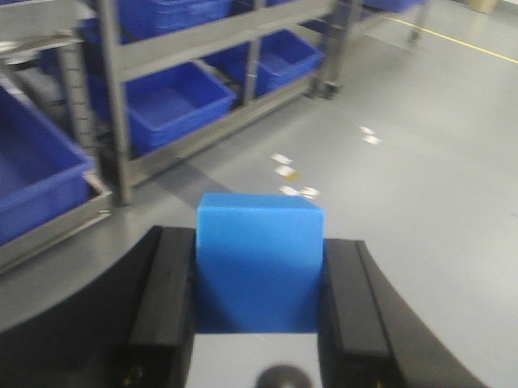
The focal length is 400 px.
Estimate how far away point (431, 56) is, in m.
2.930
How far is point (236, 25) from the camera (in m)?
1.408
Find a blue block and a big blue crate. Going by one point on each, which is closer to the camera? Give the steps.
Blue block: at (260, 242), depth ≈ 10.4 cm
Big blue crate: at (44, 166), depth ≈ 126.9 cm
Depths: 10.4 < 126.9
Answer: blue block
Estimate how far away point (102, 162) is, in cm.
141.8
